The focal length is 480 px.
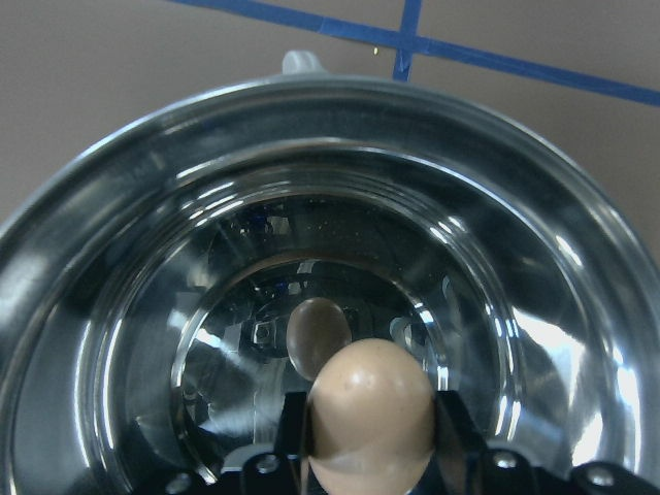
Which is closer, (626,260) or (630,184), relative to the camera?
(626,260)

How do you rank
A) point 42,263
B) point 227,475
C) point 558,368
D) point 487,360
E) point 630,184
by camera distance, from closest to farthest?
point 227,475, point 42,263, point 558,368, point 487,360, point 630,184

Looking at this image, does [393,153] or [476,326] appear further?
[476,326]

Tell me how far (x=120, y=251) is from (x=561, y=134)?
26.1cm

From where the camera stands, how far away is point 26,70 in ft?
0.823

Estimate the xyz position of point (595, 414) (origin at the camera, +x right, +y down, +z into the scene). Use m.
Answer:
(0.102, 0.065, 0.185)

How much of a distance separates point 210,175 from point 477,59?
0.199 meters

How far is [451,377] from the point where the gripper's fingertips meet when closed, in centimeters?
9.2

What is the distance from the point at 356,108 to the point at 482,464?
0.105 m

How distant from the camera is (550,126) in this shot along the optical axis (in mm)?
295

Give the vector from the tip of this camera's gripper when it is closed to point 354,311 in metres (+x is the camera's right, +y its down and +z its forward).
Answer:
(-0.002, -0.025, 0.083)

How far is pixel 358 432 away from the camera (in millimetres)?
144

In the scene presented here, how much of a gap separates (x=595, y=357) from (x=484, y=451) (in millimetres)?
91

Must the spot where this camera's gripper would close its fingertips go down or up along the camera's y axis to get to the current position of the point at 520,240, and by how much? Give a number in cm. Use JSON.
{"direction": "up", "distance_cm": 6.1}

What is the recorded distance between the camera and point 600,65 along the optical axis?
29.9 cm

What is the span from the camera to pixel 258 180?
0.189 meters

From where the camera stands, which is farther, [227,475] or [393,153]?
[393,153]

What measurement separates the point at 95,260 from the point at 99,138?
0.405 ft

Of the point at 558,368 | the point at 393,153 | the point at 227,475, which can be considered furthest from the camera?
the point at 558,368

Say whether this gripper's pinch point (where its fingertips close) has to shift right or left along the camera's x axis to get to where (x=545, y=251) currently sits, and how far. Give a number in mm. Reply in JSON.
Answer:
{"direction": "right", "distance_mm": 66}

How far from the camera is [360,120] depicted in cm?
15.3

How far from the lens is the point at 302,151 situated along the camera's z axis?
164 mm

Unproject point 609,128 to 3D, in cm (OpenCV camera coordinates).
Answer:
(17.4, -7.5, 30.1)

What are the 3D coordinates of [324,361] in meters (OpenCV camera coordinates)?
(-0.005, 0.055, 0.228)

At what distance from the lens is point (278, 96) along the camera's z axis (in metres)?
0.142

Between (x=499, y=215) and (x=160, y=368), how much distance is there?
16.4cm

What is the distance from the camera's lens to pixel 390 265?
24.0 centimetres
